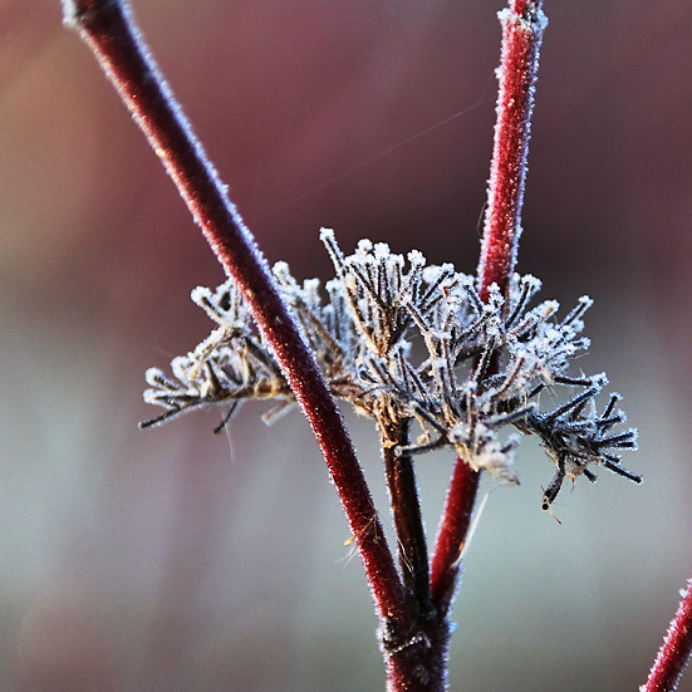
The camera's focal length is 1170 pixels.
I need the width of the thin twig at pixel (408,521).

0.003 m

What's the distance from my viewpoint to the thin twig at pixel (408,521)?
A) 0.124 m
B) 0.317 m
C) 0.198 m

A

